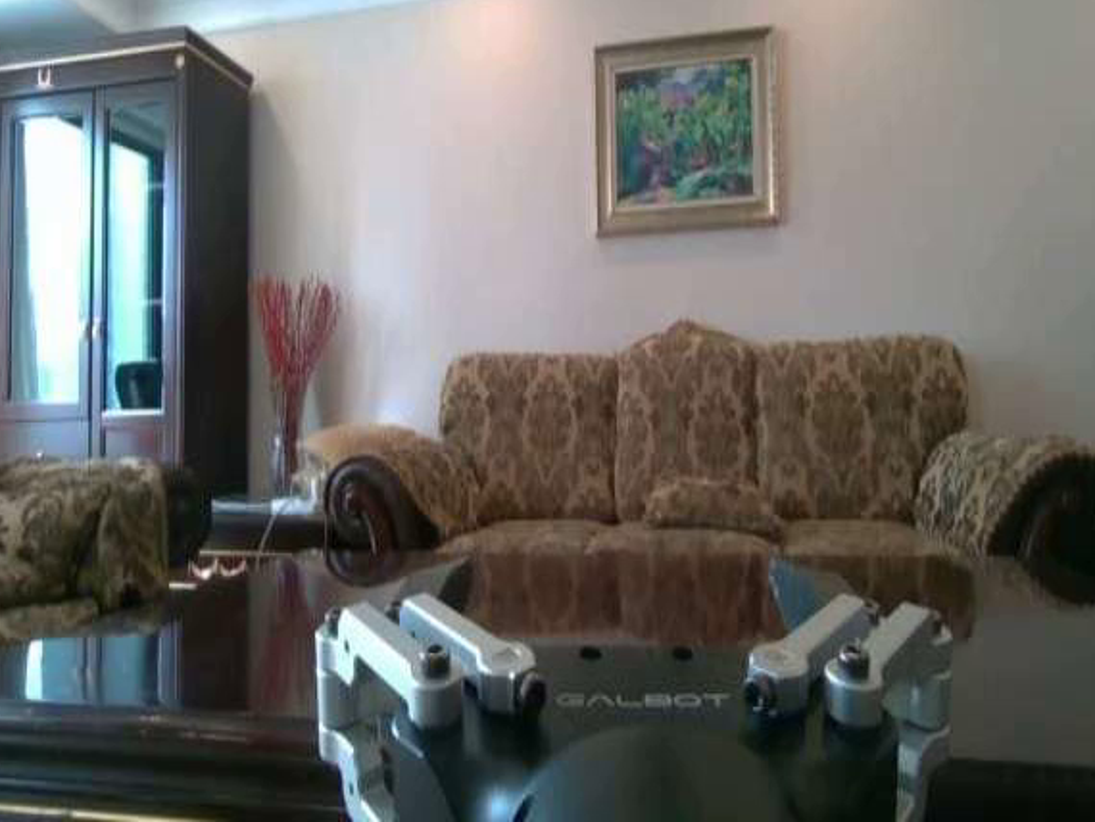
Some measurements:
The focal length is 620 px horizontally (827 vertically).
The width across the framed painting near (684, 102) works out to 0.79 m.
